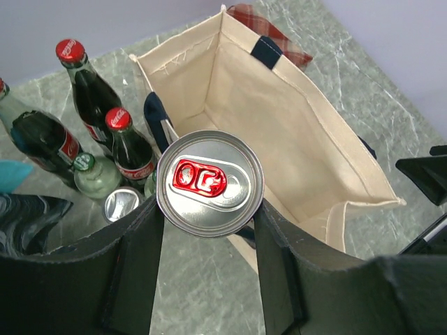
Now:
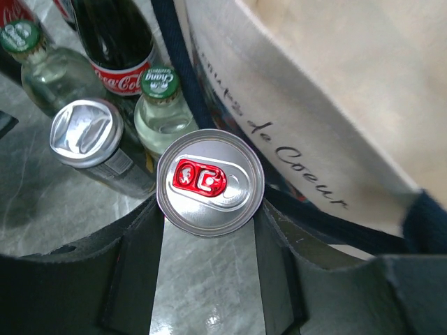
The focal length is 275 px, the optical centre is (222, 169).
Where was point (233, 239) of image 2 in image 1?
[212, 255]
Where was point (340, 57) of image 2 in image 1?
[259, 135]
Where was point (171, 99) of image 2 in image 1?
hidden
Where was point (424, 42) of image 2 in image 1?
[294, 134]
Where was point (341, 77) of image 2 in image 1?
[262, 146]
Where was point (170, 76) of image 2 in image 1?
hidden
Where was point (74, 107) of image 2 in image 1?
[115, 193]
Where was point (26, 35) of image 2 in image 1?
[87, 161]
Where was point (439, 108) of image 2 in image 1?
[308, 165]
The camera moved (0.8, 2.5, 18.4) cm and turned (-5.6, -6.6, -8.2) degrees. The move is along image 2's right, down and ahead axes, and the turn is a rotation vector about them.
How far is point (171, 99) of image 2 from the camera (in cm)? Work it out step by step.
In image 1: hidden, so can't triangulate
Depth ≈ 19.2 cm
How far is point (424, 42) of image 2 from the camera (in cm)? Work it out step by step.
In image 1: (294, 134)
Lens distortion: small
Corrected for the turn = (294, 134) rotated by (5.6, 6.6, 8.2) degrees = (337, 118)
Disparity in x = 337 - 424 = -87 px
Pixels from centre = 337 - 222 = 115 px
Depth = (focal length * move right - pixels from centre * move ahead) / disparity = (275 * 0.8 - 115 * 18.4) / (-87) = (220 - 2116) / (-87) = -1896 / (-87) = 21.8 cm
